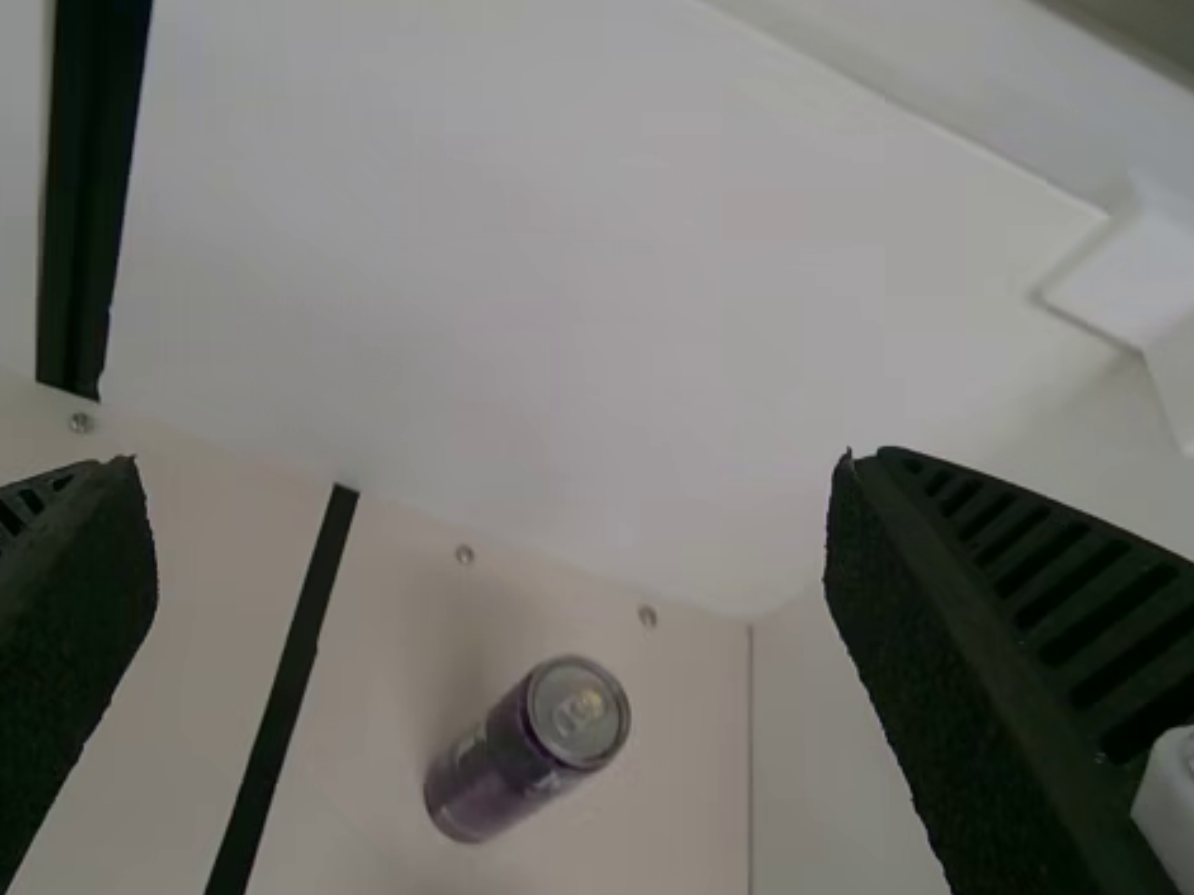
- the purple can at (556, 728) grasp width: 5 cm
